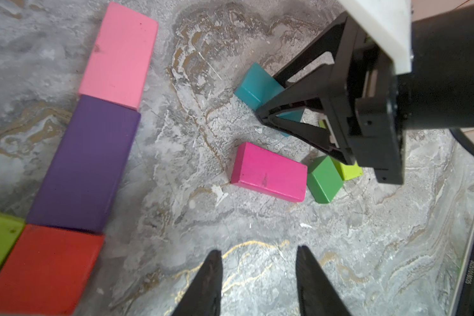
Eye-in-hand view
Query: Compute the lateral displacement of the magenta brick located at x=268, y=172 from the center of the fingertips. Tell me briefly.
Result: Approximately 0.7 cm to the right.
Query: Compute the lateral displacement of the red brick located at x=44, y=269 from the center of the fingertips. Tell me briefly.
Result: Approximately 9.0 cm to the left.
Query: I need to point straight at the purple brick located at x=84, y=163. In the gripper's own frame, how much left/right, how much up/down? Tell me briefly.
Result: Move 8.5 cm to the left and 2.9 cm up.
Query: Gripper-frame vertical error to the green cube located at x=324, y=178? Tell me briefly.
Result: It's 2.8 cm down in the gripper's frame.
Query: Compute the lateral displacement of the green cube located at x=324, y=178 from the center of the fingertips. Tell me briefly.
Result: Approximately 5.6 cm to the right.
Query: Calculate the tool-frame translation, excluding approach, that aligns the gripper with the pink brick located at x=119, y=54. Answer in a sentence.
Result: The gripper should go 8.1 cm to the left and 7.1 cm up.
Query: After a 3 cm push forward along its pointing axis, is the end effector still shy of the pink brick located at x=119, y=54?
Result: yes
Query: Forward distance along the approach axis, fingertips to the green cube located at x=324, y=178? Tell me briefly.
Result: I'd say 8.7 cm.
